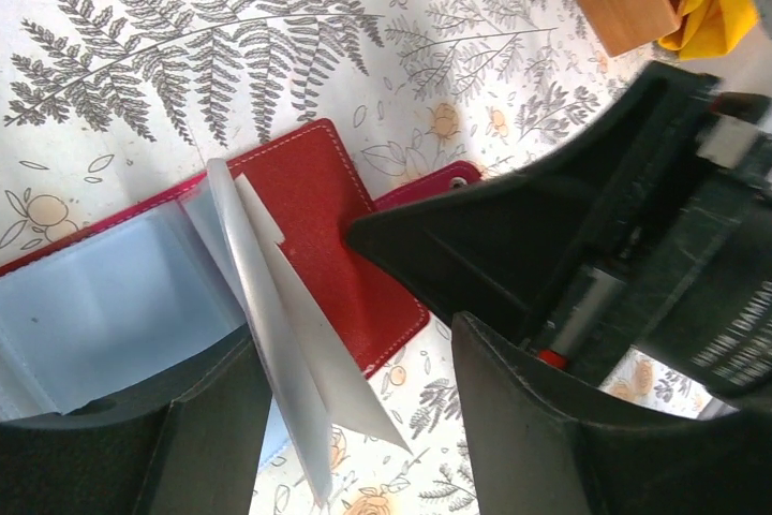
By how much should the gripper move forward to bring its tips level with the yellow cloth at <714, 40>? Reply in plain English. The gripper's remaining advance to be level with the yellow cloth at <714, 40> is 307 mm.
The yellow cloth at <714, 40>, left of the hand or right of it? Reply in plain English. Compared with the jaws, the yellow cloth at <714, 40> is off to the right.
